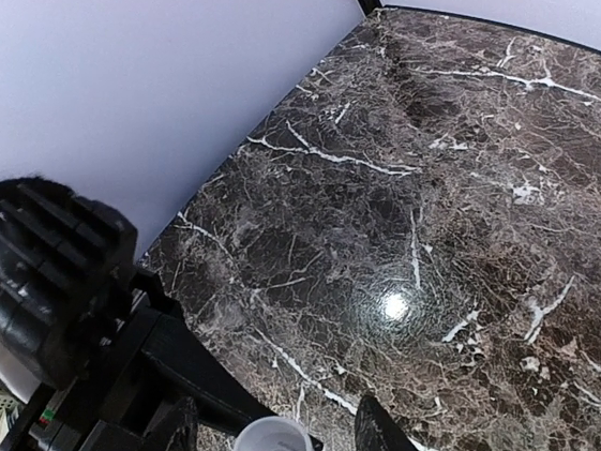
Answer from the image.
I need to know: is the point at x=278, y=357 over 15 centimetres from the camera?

Yes.

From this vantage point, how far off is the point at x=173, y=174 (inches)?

21.8

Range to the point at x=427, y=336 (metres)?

0.295

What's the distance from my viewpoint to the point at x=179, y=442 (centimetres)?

7.1

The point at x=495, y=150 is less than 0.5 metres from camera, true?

Yes.

